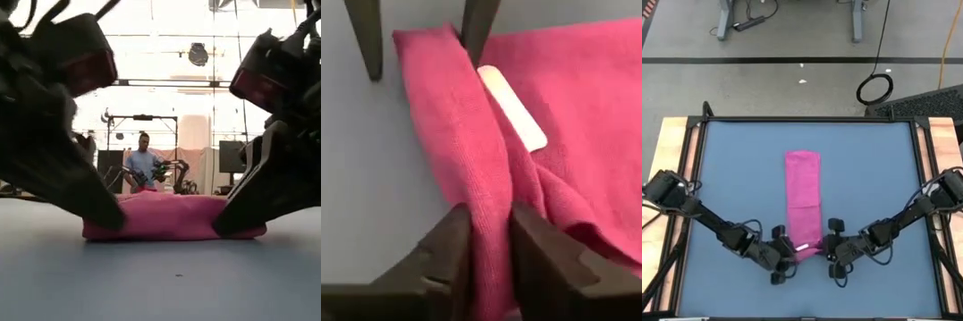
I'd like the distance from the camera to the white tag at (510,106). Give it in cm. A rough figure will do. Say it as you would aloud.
fourteen centimetres
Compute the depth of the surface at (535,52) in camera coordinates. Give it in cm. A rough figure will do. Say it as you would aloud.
fifteen centimetres
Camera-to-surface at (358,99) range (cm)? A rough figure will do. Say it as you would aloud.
fourteen centimetres
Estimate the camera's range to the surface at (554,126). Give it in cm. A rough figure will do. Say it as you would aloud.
fourteen centimetres
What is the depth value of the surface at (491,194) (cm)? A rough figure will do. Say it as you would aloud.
ten centimetres
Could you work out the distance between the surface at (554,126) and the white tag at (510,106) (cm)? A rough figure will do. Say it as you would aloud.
two centimetres
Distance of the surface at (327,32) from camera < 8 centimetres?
no
